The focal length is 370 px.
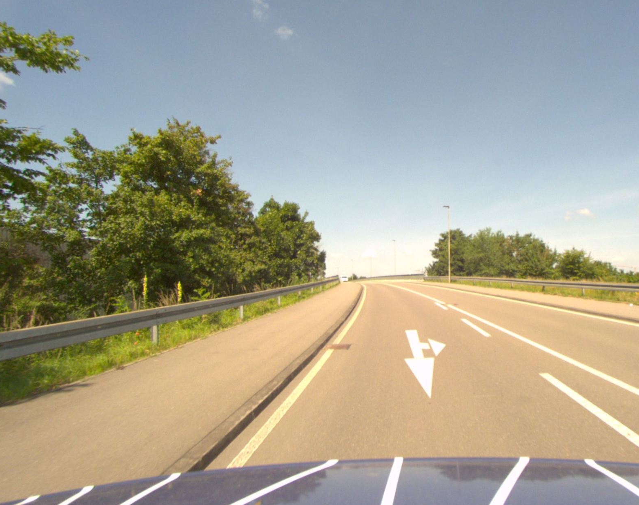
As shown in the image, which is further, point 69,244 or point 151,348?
point 69,244

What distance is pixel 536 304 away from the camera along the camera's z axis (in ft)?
45.7

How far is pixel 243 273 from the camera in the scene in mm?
20786

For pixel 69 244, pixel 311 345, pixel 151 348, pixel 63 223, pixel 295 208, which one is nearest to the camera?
pixel 151 348

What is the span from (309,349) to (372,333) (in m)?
2.61

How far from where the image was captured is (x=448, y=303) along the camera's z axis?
17.4 meters

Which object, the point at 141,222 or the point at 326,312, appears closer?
the point at 141,222

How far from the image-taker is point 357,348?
26.0 ft

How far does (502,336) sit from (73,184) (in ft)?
40.6

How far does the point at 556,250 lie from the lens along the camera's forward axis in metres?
25.6

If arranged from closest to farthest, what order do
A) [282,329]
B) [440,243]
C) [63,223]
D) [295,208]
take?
1. [282,329]
2. [63,223]
3. [295,208]
4. [440,243]

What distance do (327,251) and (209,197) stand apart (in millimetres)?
36272

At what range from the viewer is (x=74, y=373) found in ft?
20.9

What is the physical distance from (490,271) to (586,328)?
2736cm

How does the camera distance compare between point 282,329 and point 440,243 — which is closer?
point 282,329

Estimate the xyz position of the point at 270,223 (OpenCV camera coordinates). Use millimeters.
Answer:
(-2981, -1908, 26991)

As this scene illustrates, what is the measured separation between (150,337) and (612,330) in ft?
35.4

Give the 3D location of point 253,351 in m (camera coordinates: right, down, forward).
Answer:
(-1.20, 1.96, 7.69)

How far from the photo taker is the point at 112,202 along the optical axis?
14162 millimetres

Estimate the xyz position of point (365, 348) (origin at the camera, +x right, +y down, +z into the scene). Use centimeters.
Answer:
(104, 207, 789)

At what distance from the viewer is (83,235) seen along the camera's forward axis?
12.6 meters

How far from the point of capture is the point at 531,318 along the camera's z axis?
10812 mm

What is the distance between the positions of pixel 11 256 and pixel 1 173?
1.51m
